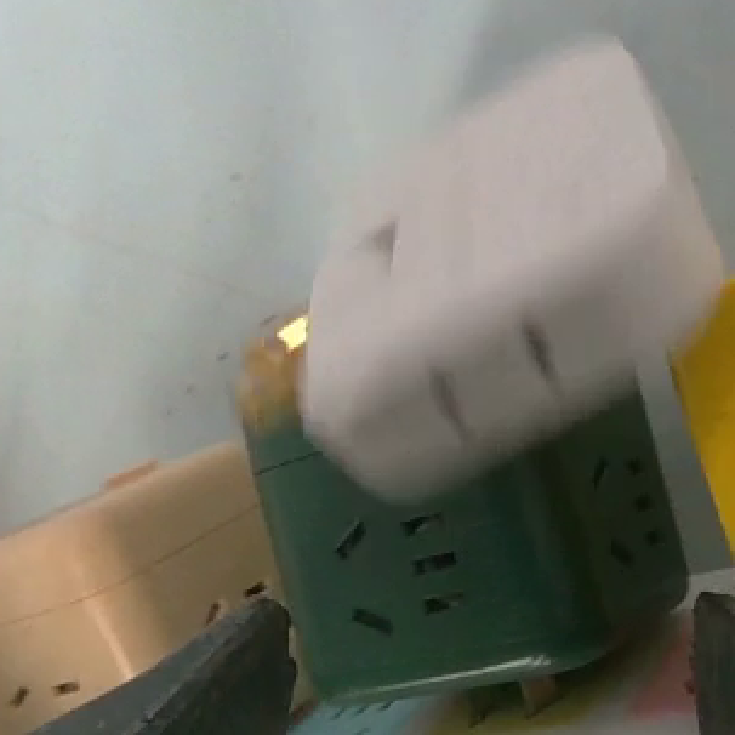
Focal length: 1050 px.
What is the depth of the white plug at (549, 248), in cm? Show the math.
True size ≈ 6.1 cm
Endpoints: (302, 414), (683, 159)
Size in pixels = √((683 − 302)² + (414 − 159)²) = 458 px
Depth = focal length × true size ÷ size in pixels = 1050 × 6.1 ÷ 458 = 14.0 cm
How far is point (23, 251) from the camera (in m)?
0.31
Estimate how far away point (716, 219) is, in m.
0.21
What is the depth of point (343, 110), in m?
0.25
